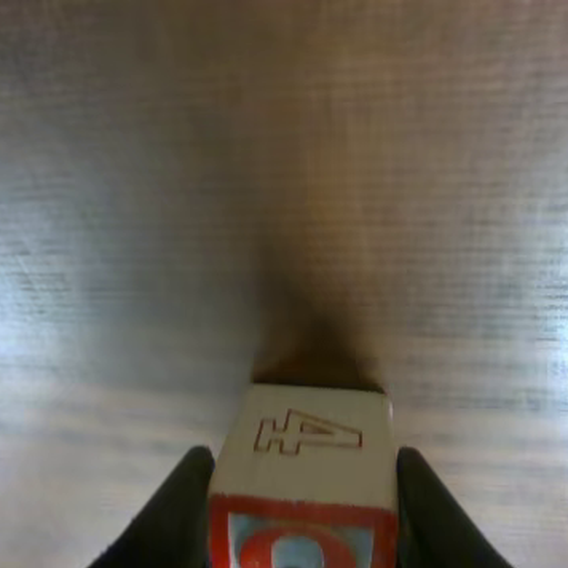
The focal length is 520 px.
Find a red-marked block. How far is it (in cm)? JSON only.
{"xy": [302, 489], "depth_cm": 7.5}
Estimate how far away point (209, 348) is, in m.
0.104
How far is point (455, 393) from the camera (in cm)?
10.2
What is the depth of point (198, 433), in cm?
11.9
